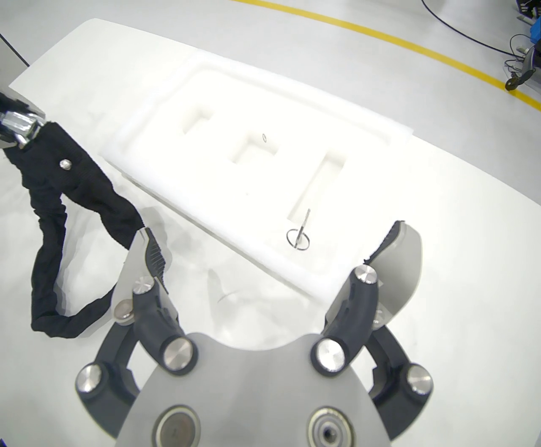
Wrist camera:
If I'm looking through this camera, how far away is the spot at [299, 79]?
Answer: 1184 mm
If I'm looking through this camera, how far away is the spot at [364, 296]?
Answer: 69 mm
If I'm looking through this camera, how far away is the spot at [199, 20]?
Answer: 1510 mm
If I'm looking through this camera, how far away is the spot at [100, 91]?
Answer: 327 mm
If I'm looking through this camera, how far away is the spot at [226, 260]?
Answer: 223 mm
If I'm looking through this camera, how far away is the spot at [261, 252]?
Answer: 186 mm
